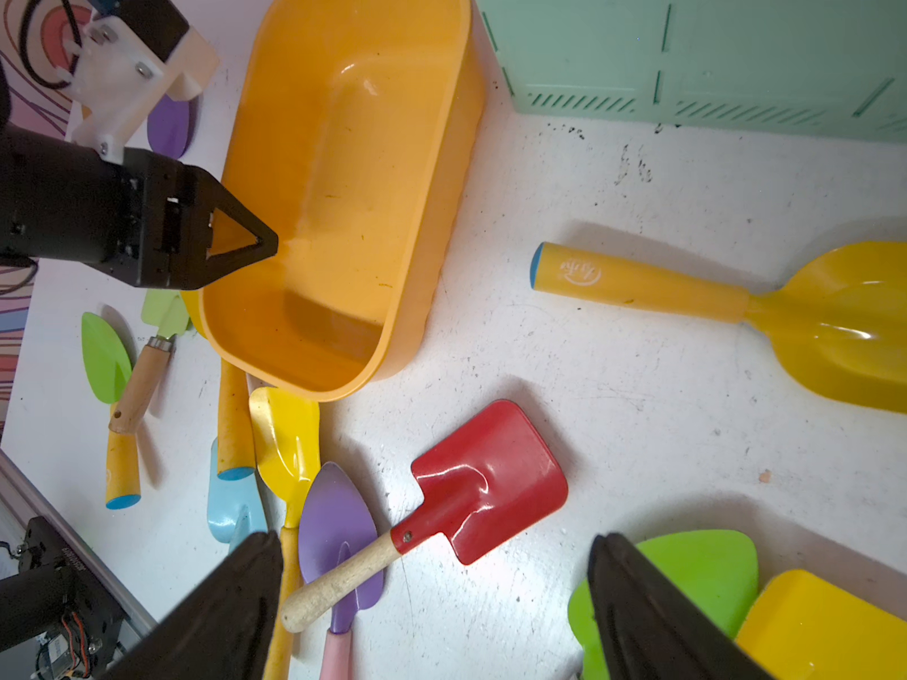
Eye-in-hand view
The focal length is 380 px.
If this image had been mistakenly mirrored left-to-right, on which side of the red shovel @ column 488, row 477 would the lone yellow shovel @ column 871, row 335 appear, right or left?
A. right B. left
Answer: B. left
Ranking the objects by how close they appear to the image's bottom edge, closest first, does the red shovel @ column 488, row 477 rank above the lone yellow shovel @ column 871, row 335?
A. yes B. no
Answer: A. yes
